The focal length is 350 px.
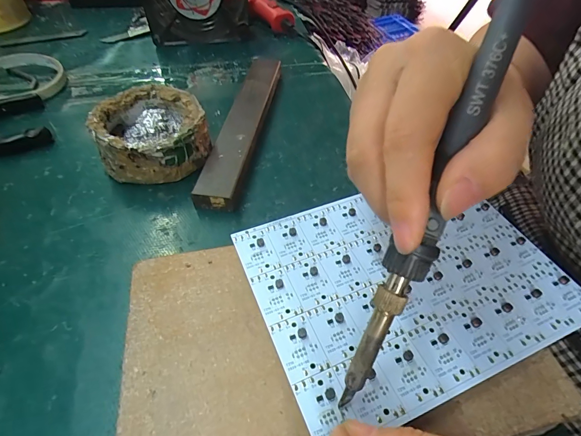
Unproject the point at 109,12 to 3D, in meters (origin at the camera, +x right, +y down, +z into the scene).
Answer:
(-0.255, -0.290, 0.488)

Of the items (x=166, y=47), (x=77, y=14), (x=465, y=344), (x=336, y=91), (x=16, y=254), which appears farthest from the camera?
(x=77, y=14)

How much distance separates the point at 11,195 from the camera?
0.845ft

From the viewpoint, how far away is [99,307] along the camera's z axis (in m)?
0.201

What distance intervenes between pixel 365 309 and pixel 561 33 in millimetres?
281

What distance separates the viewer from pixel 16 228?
23.9 centimetres

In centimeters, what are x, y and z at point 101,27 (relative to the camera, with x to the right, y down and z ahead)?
(-24.4, -24.7, 44.7)

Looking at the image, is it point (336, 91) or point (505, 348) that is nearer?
point (505, 348)

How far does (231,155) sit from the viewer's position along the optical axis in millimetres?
274

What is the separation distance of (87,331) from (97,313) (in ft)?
0.036

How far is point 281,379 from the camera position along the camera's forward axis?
169 millimetres

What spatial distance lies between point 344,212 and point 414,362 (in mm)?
99

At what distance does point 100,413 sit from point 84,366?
0.087 feet

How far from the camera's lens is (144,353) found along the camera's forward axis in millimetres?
175

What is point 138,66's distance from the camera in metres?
0.387

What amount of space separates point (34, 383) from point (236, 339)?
0.337 feet

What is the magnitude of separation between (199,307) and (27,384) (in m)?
0.090

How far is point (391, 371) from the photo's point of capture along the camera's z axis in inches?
6.43

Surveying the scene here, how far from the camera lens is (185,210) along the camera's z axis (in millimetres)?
252

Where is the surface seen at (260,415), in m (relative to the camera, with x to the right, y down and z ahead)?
(-0.014, 0.091, 0.159)

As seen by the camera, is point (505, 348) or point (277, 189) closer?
point (505, 348)

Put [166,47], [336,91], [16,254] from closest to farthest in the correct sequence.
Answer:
1. [16,254]
2. [336,91]
3. [166,47]

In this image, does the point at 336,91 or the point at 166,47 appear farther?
the point at 166,47
